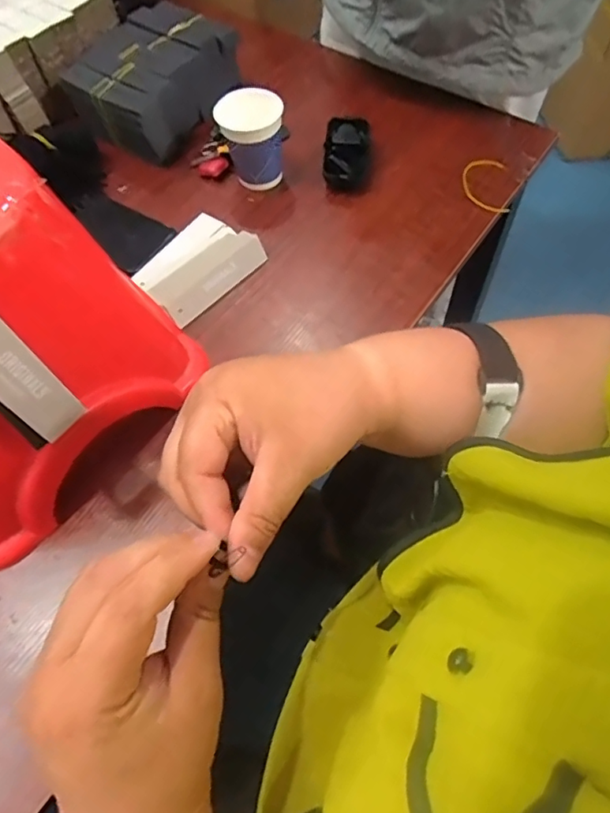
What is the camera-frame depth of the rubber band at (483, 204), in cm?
66.3
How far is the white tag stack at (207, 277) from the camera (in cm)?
57.9
